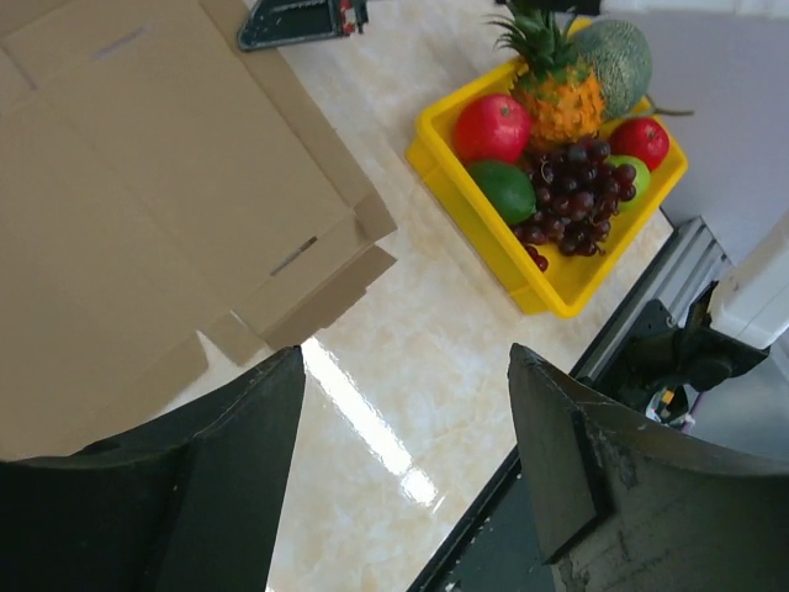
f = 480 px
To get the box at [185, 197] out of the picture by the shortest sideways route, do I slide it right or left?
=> Left.
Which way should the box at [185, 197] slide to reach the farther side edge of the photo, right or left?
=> Right.
